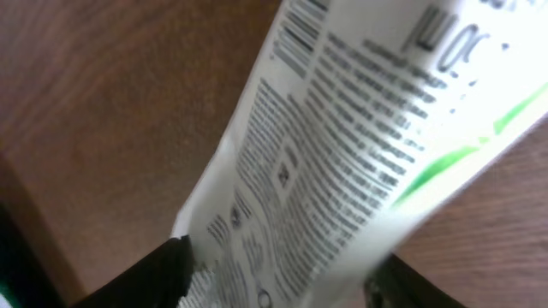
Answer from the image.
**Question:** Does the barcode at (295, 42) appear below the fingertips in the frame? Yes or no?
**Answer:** No.

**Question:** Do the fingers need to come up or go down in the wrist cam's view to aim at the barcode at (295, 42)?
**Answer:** Up.

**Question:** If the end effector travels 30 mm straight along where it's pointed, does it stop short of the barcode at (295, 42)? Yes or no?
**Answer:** No.

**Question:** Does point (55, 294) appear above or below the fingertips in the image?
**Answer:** Below.

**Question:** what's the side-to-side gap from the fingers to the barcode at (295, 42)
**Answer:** Right: 7 mm.

